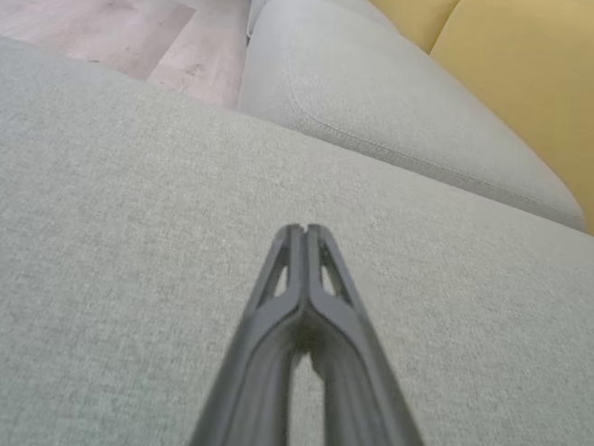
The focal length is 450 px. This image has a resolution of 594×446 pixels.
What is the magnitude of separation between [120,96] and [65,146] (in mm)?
103

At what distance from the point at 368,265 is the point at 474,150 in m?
0.492

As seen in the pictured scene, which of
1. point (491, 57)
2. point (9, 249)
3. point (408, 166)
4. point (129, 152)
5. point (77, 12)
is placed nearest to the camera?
point (9, 249)

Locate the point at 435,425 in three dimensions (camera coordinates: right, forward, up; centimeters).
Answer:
(6.0, 19.3, -8.7)

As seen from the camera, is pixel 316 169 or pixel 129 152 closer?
pixel 129 152

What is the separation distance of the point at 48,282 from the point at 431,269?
215 mm

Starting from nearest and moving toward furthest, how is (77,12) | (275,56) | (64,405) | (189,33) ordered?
(64,405), (275,56), (77,12), (189,33)

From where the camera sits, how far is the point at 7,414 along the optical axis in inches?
5.43

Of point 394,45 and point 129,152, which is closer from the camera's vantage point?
point 129,152

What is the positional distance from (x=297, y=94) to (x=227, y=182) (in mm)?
395

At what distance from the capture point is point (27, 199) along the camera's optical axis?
20.9cm

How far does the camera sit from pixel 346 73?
2.394 ft

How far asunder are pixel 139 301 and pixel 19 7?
61.45 inches

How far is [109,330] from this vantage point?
171 mm

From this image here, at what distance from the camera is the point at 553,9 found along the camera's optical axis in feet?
3.423

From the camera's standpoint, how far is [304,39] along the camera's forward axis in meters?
0.871

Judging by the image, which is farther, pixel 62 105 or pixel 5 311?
pixel 62 105

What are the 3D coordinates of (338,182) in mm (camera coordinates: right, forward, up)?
(32, 346, 32)

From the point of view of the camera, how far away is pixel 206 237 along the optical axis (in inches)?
9.15

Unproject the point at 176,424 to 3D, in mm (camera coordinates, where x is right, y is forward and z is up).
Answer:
(-42, 155, -69)

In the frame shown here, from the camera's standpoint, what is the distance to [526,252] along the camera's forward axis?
0.369 metres

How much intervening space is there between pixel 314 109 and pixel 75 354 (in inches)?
19.67

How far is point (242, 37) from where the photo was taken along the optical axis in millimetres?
2041
